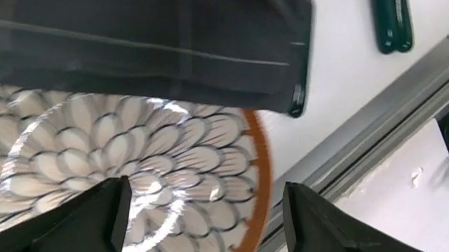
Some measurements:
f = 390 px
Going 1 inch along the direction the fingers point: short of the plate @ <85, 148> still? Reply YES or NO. YES
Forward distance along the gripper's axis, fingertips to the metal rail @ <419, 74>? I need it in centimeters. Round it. 18 centimeters
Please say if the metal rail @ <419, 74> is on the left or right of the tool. right
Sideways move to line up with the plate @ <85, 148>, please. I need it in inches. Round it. 3 inches to the left
